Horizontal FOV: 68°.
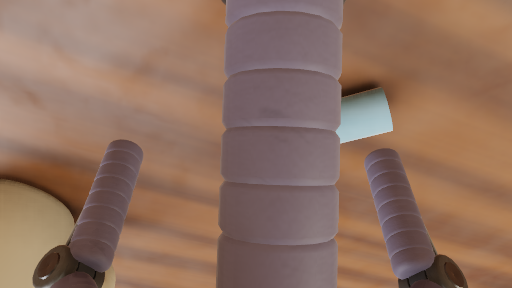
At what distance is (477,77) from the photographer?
0.185 m

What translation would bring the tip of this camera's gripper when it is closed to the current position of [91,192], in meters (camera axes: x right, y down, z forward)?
(-0.057, 0.033, 0.000)

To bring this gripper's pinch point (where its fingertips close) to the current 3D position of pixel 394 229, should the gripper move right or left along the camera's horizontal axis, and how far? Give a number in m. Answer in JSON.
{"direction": "right", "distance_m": 0.044}

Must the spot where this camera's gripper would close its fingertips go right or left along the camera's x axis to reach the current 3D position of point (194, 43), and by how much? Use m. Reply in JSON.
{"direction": "left", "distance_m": 0.028}

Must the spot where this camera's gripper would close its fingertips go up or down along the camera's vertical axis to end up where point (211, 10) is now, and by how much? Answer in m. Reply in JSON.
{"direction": "up", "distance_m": 0.039}

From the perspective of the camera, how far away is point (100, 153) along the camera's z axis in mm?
224

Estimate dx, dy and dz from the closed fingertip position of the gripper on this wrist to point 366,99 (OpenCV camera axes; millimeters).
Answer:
(51, -4, 49)

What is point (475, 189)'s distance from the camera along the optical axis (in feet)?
0.825

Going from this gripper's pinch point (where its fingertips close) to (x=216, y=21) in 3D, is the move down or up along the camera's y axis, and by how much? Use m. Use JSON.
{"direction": "up", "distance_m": 0.036}

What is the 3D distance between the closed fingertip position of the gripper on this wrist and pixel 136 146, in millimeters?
51

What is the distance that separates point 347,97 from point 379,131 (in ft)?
0.073

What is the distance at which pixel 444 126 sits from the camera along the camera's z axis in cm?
20.9

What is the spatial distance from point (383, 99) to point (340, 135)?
26 mm

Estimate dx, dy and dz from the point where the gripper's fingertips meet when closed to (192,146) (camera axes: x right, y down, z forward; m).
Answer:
(-0.037, 0.018, 0.090)

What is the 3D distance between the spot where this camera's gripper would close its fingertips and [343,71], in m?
0.069

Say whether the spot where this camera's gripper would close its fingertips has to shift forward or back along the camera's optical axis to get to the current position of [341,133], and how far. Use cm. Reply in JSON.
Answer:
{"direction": "forward", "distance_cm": 5.2}

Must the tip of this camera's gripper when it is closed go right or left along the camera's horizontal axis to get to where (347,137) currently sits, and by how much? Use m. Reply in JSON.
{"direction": "right", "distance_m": 0.043}

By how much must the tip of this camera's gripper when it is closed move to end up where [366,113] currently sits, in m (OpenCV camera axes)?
(0.050, 0.002, 0.047)

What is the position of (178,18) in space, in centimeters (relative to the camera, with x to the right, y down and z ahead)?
(-3.3, -5.3, 16.2)
